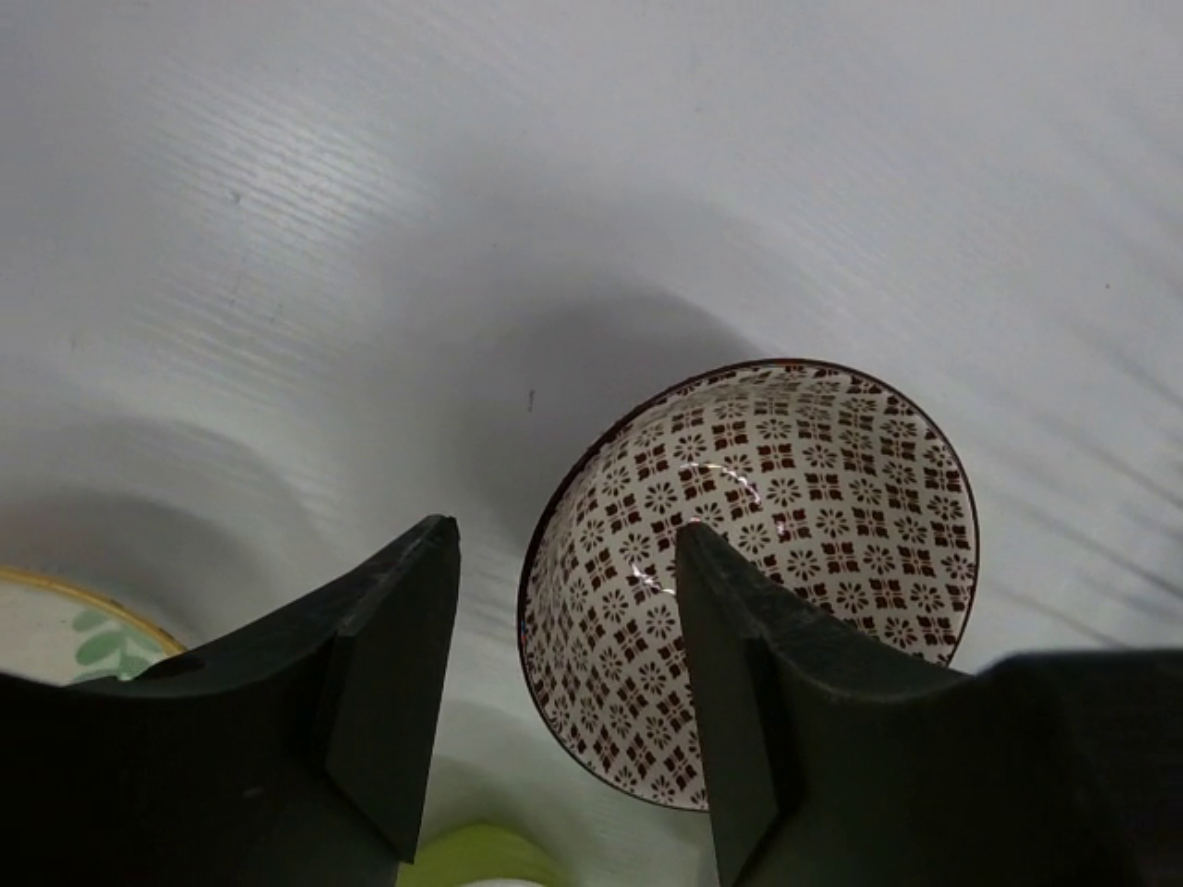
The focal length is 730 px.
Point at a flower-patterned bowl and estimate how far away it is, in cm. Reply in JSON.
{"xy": [806, 461], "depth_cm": 20.8}
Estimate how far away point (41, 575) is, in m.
0.19
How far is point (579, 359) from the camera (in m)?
0.21
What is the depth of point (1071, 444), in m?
0.25
